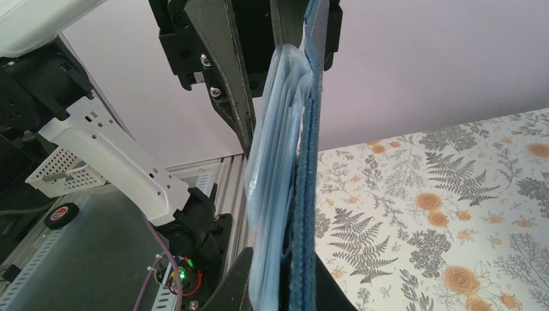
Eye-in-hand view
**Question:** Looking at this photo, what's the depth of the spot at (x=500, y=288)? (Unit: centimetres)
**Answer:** Roughly 37.1 centimetres

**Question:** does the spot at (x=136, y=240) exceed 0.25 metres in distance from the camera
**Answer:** Yep

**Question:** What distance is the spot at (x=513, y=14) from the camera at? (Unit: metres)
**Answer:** Roughly 0.540 metres

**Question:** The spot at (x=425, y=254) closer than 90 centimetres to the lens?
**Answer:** Yep

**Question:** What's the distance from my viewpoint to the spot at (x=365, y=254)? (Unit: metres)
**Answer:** Roughly 0.460 metres

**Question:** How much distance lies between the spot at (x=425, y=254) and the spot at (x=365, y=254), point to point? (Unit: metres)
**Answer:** Roughly 0.089 metres

